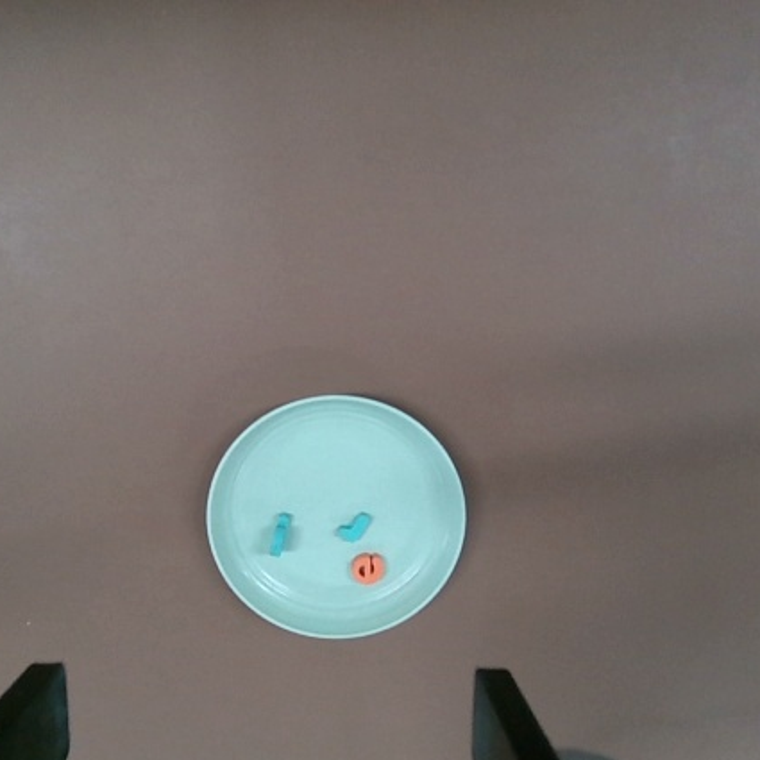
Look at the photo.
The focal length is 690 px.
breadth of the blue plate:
19.7 cm
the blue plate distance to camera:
54.3 cm
